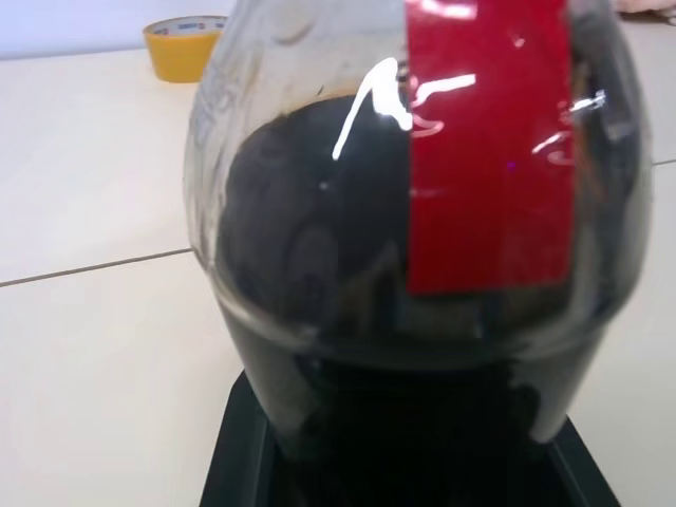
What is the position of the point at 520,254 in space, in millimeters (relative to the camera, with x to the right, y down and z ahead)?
(58, -1, 131)

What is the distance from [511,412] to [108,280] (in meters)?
0.18

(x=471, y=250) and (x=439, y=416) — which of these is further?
(x=471, y=250)

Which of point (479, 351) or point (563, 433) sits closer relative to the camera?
point (563, 433)

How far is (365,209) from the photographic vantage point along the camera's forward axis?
4.80 inches

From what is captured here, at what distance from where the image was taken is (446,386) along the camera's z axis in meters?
0.07

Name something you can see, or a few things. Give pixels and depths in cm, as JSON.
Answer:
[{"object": "red label strip", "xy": [488, 149], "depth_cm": 13.0}]

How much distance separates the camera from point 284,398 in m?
0.07

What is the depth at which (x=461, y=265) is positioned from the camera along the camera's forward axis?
4.82 inches

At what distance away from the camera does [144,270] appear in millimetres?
194

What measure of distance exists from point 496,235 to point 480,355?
1.45 inches

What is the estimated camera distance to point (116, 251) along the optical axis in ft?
0.67

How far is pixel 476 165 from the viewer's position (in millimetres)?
128

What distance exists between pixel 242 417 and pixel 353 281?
0.06 m

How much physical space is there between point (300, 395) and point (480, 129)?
0.10 m

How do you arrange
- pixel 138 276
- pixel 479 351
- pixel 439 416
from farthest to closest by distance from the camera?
pixel 138 276 > pixel 479 351 > pixel 439 416

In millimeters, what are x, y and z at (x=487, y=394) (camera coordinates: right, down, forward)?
(25, 23, 70)

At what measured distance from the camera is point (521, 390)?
11.3 centimetres
